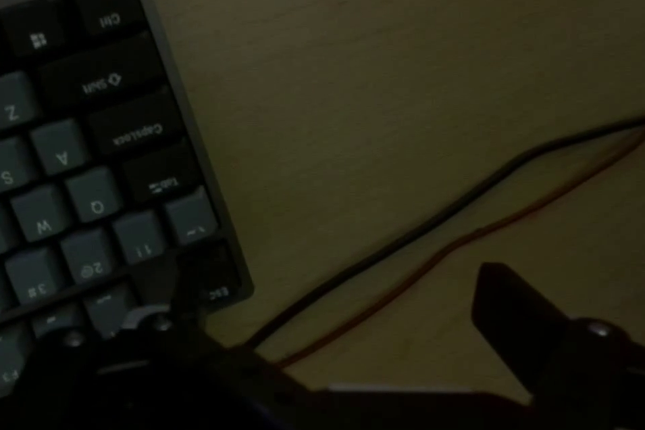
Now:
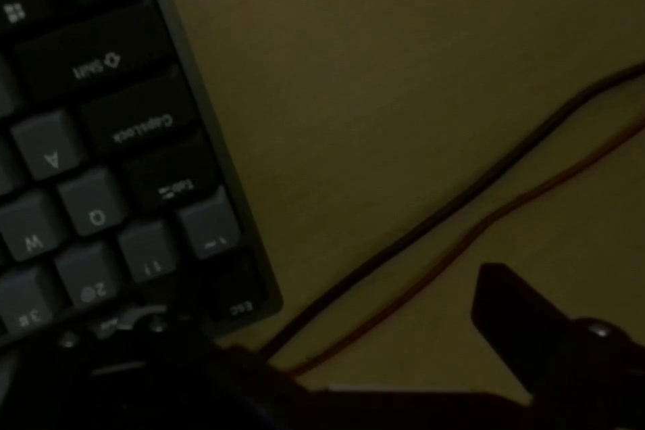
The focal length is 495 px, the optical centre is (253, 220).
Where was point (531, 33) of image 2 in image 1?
[494, 103]
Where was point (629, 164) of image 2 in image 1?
[575, 217]
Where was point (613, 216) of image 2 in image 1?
[562, 260]
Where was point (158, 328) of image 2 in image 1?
on the gripper
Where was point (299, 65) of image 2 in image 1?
[306, 114]
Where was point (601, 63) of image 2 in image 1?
[551, 132]
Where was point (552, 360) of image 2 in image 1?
on the gripper
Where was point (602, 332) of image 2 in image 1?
on the gripper
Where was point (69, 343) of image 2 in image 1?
on the gripper
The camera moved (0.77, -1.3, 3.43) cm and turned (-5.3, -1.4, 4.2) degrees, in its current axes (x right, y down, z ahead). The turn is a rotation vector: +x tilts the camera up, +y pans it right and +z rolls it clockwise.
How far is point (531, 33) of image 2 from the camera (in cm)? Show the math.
Match in image 1: (494, 103)
Lens distortion: small
Without the rotation = (494, 103) rotated by (5.3, 1.4, -4.2) degrees = (505, 33)
Disparity in x = 505 − 531 = -26 px
Pixels from centre = 505 − 253 = 252 px
Depth = (focal length × move right − pixels from centre × move ahead) ÷ disparity = (495 × 0.77 − 252 × 3.43) ÷ (-26) = (381.15 − 864.36) ÷ (-26) = -483.21 ÷ (-26) = 18.6 cm
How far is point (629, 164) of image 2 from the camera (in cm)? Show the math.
Match in image 1: (575, 217)
Lens distortion: small
Without the rotation = (575, 217) rotated by (5.3, 1.4, -4.2) degrees = (592, 146)
Disparity in x = 592 − 629 = -37 px
Pixels from centre = 592 − 253 = 339 px
Depth = (focal length × move right − pixels from centre × move ahead) ÷ disparity = (495 × 0.77 − 339 × 3.43) ÷ (-37) = (381.15 − 1162.77) ÷ (-37) = -781.62 ÷ (-37) = 21.1 cm
